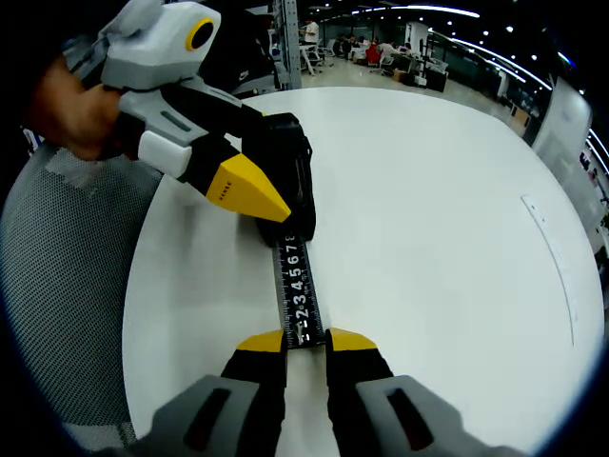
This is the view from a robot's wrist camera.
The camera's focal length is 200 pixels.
The depth of the numbered black blade at <297, 295> is 123 millimeters.
The width across the numbered black blade at <297, 295> works out to 23 millimeters.
